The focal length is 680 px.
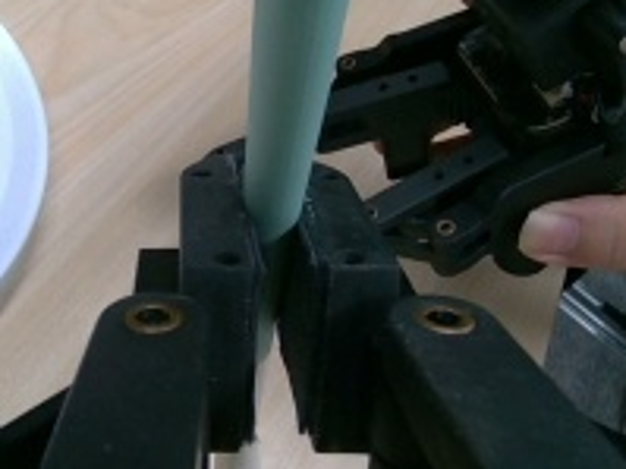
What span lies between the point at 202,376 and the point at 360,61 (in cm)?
19.1

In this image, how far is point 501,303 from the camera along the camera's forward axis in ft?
1.09

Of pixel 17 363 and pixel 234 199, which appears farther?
pixel 17 363

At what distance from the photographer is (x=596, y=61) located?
0.619 feet

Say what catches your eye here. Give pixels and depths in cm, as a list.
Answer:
- brush (303, 42): 7.3 cm

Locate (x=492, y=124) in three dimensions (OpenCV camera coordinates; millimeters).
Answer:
(54, -34, 219)

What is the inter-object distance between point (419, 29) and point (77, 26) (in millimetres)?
152

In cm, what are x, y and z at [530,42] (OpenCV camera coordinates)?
(5.5, -4.9, 18.3)

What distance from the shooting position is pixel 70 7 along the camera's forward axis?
0.969 feet

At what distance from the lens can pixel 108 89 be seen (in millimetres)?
282

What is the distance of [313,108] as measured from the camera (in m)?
0.08

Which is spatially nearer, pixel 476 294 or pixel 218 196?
pixel 218 196

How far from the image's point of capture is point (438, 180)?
20.7cm

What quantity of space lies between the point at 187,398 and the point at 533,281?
31.2cm

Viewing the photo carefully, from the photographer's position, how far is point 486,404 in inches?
2.59

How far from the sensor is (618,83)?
0.611ft

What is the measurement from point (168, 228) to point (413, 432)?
0.647 ft

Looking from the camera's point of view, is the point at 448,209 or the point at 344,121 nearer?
the point at 448,209
